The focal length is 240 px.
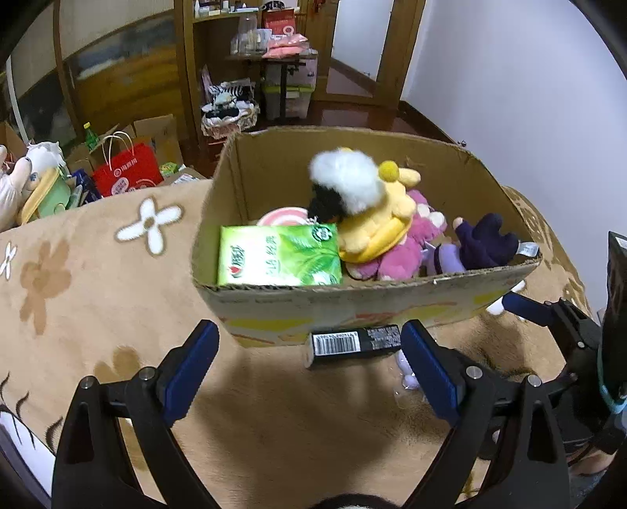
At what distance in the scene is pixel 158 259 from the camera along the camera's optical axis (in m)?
0.221

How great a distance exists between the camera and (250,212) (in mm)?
247

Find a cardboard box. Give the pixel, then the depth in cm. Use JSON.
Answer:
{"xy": [352, 301], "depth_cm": 11.9}

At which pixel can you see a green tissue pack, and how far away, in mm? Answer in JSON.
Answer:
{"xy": [278, 254], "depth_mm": 137}

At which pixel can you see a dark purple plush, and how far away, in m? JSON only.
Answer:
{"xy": [486, 243], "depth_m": 0.141}

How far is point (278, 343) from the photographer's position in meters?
0.178

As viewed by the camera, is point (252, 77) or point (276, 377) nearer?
point (276, 377)

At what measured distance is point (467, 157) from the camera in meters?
0.203

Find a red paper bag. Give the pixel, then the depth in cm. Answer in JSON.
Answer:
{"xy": [125, 172], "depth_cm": 59.2}

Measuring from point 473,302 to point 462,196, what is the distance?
0.131 meters

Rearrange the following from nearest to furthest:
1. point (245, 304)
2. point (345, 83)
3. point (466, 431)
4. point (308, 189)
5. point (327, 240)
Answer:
point (466, 431)
point (245, 304)
point (327, 240)
point (308, 189)
point (345, 83)

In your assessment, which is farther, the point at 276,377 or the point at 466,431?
the point at 276,377

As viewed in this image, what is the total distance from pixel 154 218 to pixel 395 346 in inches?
11.34

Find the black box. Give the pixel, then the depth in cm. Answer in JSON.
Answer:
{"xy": [352, 344], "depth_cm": 15.0}

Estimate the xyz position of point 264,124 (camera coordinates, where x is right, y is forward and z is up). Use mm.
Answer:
(-254, 1178, 723)

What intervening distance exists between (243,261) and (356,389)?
13.3 cm

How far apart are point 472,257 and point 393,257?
0.228 feet

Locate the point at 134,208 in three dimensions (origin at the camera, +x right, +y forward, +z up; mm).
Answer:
(-236, 258, 64)

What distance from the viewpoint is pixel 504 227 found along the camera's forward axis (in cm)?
17.0

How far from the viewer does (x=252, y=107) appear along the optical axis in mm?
989

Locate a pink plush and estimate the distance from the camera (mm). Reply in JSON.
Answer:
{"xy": [406, 246], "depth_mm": 203}

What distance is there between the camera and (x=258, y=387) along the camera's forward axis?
167mm

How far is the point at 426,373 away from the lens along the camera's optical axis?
0.078m
